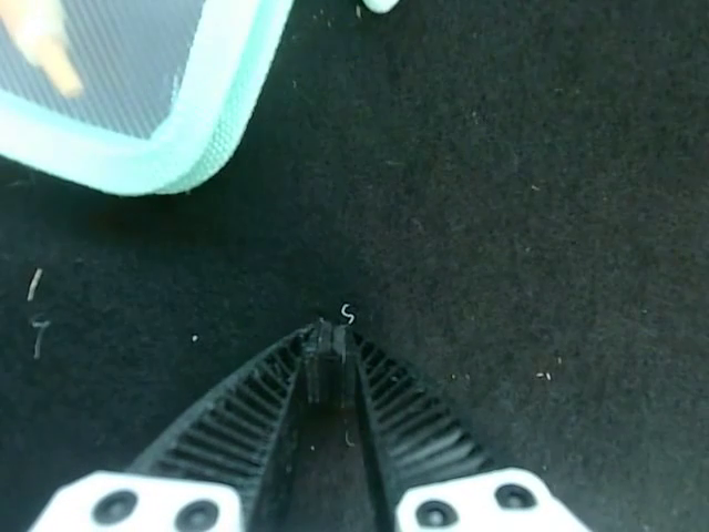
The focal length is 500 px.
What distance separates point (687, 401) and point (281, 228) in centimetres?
11.6

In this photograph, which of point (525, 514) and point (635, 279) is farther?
point (635, 279)

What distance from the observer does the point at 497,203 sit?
0.133 metres

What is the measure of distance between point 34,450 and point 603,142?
168mm

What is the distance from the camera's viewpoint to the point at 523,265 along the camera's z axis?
0.433ft

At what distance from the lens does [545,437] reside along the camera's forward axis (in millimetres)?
131

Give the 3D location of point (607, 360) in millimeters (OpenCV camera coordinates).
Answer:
(63, 25, 131)

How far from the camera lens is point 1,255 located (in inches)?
5.25

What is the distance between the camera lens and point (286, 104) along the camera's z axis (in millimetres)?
134

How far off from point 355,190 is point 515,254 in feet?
0.150

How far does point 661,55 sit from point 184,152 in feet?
0.411

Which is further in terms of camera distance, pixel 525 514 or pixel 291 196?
pixel 291 196

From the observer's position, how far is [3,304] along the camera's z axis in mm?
133

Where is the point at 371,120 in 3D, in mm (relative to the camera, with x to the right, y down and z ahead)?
(1, -39, 133)

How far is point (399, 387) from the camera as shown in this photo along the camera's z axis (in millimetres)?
105

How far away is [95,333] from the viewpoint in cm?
13.3

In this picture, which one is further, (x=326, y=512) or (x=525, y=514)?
(x=326, y=512)

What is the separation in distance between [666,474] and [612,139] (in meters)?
0.089

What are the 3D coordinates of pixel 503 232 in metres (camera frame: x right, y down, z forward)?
(0.036, -0.009, 0.132)

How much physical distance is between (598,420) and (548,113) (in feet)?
0.268

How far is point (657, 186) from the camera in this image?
0.434 feet
